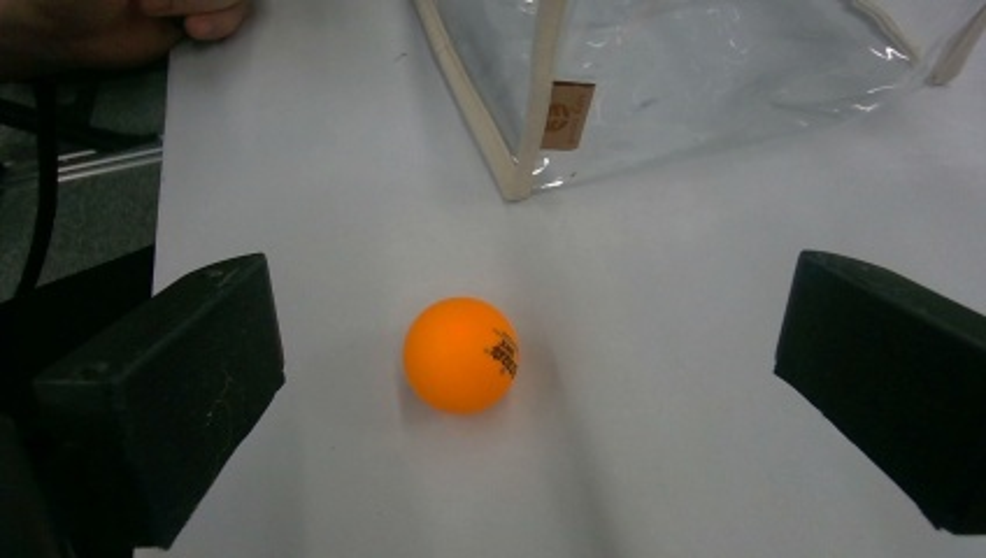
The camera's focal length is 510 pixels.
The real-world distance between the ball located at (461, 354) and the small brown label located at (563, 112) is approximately 10.7 cm.
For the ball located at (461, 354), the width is 3.8 cm.
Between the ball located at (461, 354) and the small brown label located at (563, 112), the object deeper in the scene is the small brown label.
